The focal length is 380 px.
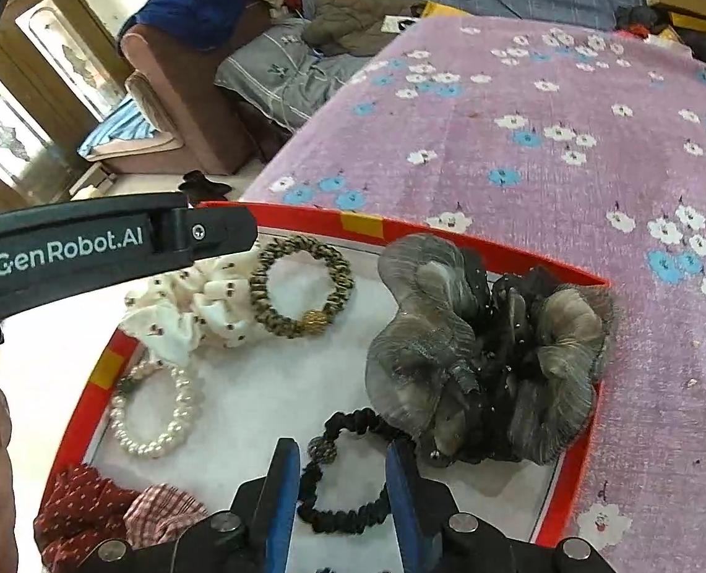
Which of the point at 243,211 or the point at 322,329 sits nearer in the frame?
the point at 243,211

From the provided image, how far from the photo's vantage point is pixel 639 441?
13.3 cm

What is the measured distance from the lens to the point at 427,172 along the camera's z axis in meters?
0.269

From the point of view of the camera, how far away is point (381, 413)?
14.5 cm

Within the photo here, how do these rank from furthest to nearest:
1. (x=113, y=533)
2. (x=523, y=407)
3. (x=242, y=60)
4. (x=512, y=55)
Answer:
1. (x=242, y=60)
2. (x=512, y=55)
3. (x=113, y=533)
4. (x=523, y=407)

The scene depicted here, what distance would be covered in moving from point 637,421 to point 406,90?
0.342 meters

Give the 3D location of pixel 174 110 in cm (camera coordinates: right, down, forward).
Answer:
(-78.6, -83.6, 146.2)

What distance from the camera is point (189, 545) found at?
0.056 meters

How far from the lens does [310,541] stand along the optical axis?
143 mm

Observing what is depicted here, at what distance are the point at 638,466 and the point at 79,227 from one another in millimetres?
220

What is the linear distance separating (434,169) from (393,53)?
24.8cm

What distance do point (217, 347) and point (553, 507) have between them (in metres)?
0.196

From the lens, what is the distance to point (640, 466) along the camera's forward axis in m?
0.126

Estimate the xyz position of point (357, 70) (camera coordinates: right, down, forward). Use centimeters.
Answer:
(2.3, -78.0, 120.1)

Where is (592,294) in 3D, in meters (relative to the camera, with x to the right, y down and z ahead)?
(0.098, -0.001, 0.134)

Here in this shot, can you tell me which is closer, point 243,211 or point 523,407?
point 523,407

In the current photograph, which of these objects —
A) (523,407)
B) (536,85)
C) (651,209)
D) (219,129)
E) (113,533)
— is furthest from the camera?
(219,129)

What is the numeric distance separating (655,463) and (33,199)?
367.4 cm

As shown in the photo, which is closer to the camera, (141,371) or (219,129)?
(141,371)

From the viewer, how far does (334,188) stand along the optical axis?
0.282 m

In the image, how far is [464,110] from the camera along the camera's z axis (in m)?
0.305

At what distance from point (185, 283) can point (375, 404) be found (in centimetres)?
13.4

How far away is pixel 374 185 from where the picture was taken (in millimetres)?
274
